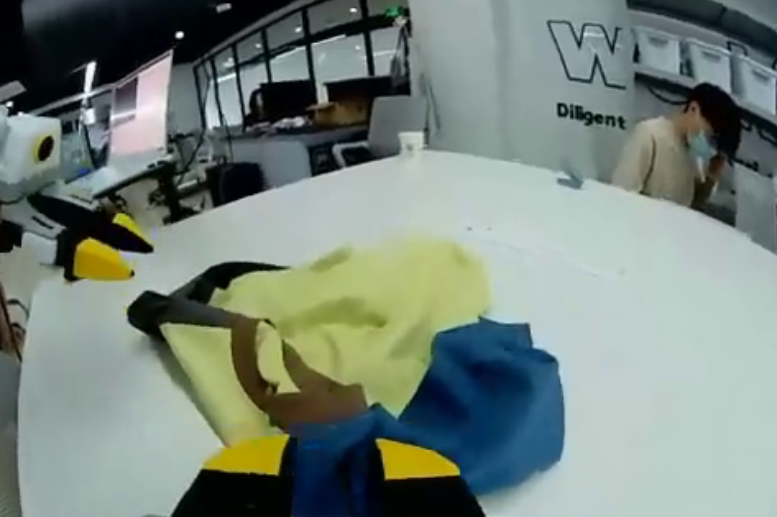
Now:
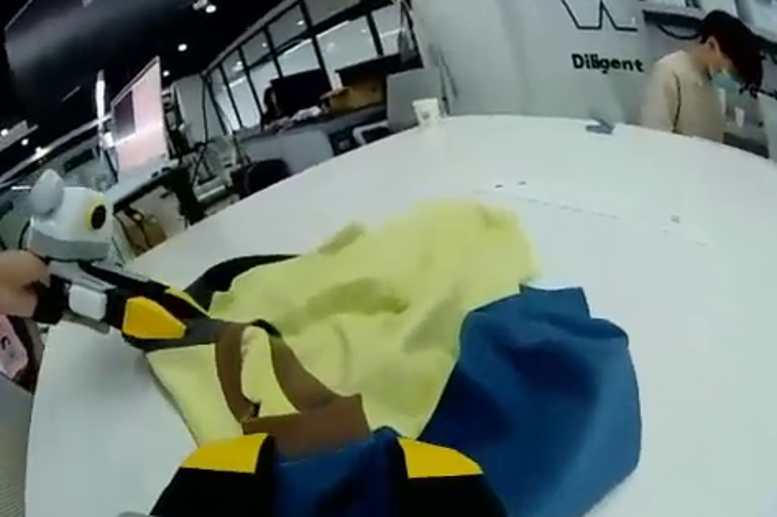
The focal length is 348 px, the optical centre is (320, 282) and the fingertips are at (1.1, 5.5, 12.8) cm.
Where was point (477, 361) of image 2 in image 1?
[443, 369]
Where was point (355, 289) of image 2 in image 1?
[343, 305]
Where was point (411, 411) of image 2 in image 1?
[391, 403]
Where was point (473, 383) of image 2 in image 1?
[440, 384]
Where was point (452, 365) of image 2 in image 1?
[424, 370]
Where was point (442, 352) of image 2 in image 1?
[416, 360]
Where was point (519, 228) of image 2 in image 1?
[483, 270]
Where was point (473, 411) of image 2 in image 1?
[440, 405]
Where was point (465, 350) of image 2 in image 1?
[434, 360]
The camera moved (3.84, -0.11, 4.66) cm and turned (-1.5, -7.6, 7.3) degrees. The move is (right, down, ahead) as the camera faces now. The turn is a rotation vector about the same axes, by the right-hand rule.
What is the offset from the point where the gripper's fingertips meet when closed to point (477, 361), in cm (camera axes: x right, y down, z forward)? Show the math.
Same point in image 1: (443, 369)
Lens distortion: significant, but it mostly cancels in the depth
With the camera's turn undone = (443, 369) rotated by (1.5, 7.6, -7.3) degrees = (507, 344)
Shift in x = 507 - 477 = 30 px
Pixels from centre = 507 - 320 = 187 px
Depth = (focal length * move right - pixels from centre * move ahead) / shift = (348 * 3.84 - 187 * 4.66) / 30 = (1336.32 - 871.42) / 30 = 464.9 / 30 = 15.5 cm
Right of the camera ~ 7.7 cm
Down from the camera ~ 3.9 cm
From the fingertips = (right, down, depth) - fingertips = (7.7, 3.9, 15.5) - (1.1, 5.5, 12.8) = (6.6, -1.6, 2.7) cm
Between the fingers? no
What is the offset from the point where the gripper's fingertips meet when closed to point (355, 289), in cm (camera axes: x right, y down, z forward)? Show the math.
Same point in image 1: (343, 305)
Lens distortion: small
With the camera's turn undone = (343, 305) rotated by (1.5, 7.6, -7.3) degrees = (392, 290)
Shift in x = 392 - 355 = 37 px
Pixels from centre = 392 - 320 = 72 px
Depth = (focal length * move right - pixels from centre * move ahead) / shift = (348 * 3.84 - 72 * 4.66) / 37 = (1336.32 - 335.52) / 37 = 1000.8 / 37 = 27.0 cm
Right of the camera = (x - centre x) * depth / focal length = (355 - 320) * 27.0 / 348 = 2.7 cm
Down from the camera = (y - centre y) * depth / focal length = (289 - 282) * 27.0 / 348 = 0.5 cm
From the fingertips = (right, down, depth) - fingertips = (2.7, 0.5, 27.0) - (1.1, 5.5, 12.8) = (1.6, -5.0, 14.2) cm
Between the fingers? no
